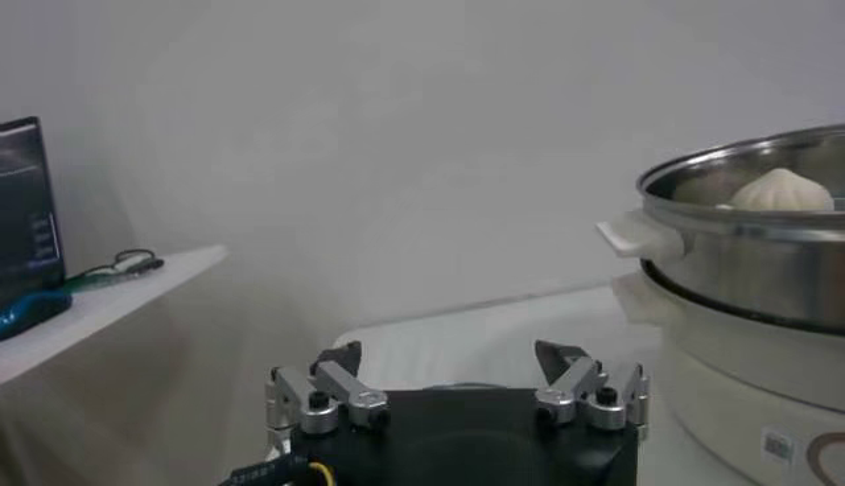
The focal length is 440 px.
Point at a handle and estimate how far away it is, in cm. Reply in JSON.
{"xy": [638, 237], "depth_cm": 32.9}
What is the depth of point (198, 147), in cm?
71.5
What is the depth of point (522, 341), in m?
0.601
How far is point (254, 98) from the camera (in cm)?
68.5
